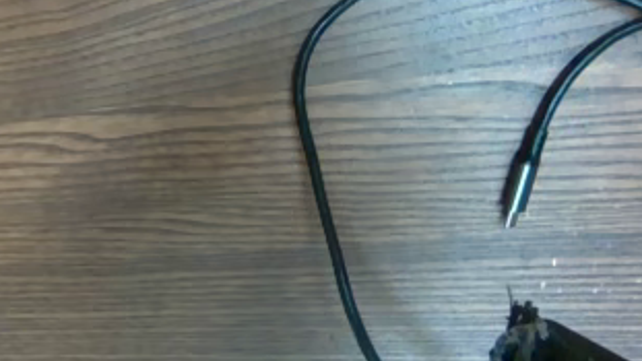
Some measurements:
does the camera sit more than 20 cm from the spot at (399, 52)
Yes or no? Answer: yes
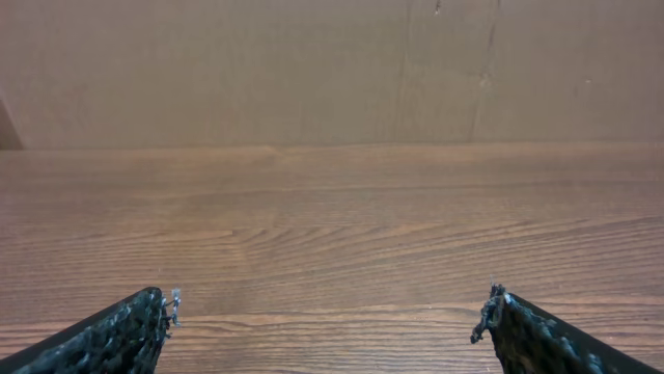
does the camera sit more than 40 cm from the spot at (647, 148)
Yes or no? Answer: yes
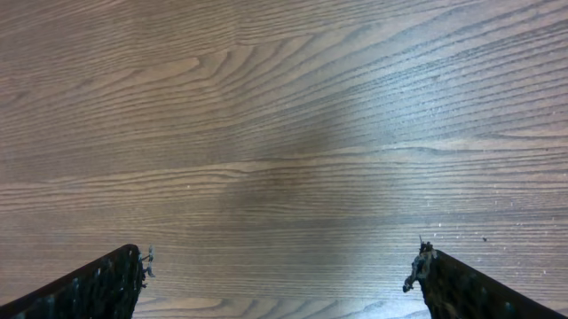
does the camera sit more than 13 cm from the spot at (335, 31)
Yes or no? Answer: yes
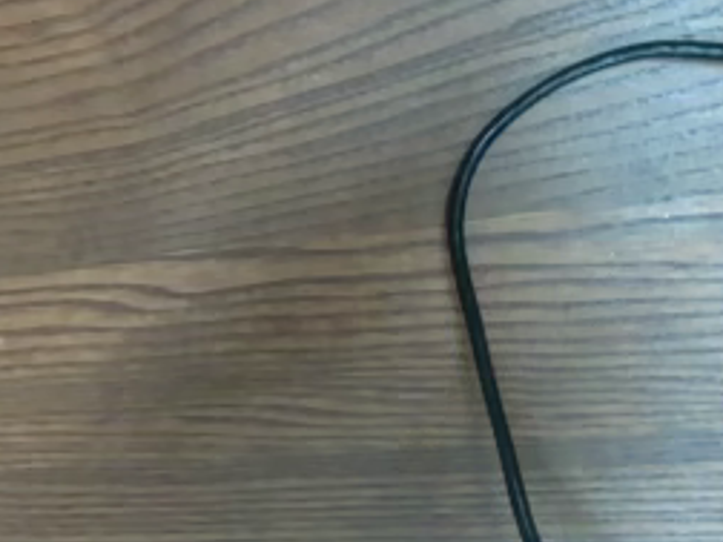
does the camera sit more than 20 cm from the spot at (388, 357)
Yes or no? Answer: yes
